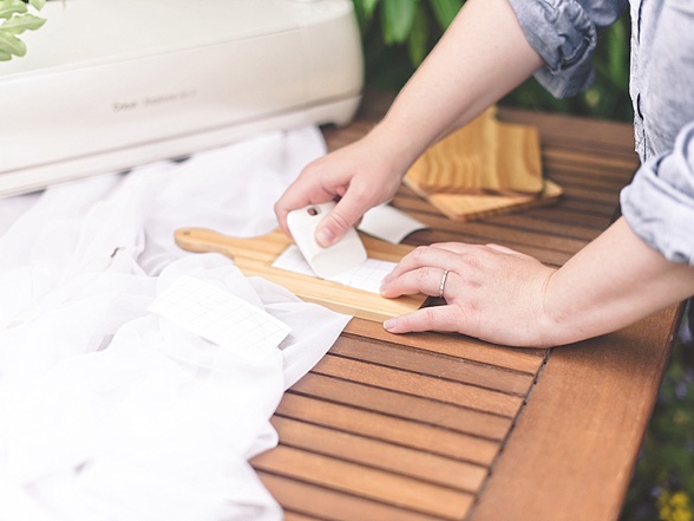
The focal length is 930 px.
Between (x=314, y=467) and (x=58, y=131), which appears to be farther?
(x=58, y=131)

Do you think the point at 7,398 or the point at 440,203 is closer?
the point at 7,398

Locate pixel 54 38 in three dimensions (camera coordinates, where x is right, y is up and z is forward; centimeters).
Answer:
(-39, 30, 123)

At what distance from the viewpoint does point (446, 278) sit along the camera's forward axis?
1.01 meters

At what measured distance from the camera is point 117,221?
1160 millimetres

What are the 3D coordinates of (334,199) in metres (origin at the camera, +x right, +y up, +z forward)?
(-0.02, 0.08, 1.19)

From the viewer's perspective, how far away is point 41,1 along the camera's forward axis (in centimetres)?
101

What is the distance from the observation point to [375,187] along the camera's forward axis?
1.16 m

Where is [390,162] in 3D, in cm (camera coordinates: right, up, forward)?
(5, 12, 118)

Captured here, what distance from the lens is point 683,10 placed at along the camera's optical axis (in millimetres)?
839

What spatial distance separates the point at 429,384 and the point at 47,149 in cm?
63

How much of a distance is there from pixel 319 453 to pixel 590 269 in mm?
319

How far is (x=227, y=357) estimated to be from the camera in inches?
35.8

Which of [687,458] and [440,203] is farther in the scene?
[687,458]

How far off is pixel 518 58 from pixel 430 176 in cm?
22

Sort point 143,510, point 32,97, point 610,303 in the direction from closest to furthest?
point 143,510
point 610,303
point 32,97

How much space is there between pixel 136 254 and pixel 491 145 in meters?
0.60

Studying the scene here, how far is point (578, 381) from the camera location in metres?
0.94

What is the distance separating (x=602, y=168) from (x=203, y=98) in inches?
24.3

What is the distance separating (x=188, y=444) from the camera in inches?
31.6

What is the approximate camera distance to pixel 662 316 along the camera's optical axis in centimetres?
105

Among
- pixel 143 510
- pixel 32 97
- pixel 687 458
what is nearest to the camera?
pixel 143 510

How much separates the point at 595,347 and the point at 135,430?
1.60 feet
